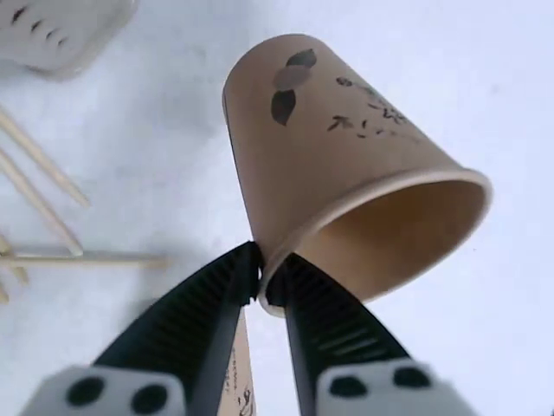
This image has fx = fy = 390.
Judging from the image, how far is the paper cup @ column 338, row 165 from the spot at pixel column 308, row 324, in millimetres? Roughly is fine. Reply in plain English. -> Around 45 mm, point to point.
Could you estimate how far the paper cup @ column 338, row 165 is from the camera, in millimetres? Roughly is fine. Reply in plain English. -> Estimated at 114 mm.
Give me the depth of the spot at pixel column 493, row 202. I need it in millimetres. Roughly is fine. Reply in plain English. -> Depth: 300 mm.
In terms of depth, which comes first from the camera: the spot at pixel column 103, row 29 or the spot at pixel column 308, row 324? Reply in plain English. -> the spot at pixel column 308, row 324
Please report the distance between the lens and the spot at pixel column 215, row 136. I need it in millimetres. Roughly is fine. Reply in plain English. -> Roughly 237 mm.
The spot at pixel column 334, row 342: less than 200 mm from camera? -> yes
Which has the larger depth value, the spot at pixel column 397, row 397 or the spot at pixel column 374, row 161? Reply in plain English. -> The spot at pixel column 374, row 161 is further.
